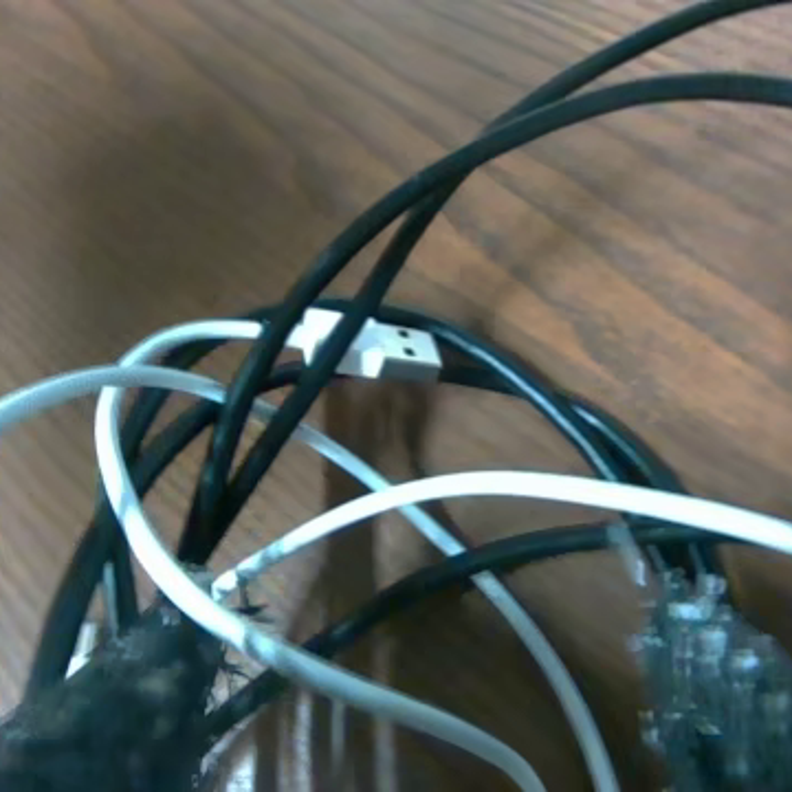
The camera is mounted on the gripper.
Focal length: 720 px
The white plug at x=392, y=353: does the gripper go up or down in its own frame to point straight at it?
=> up
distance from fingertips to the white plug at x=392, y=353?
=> around 6 cm
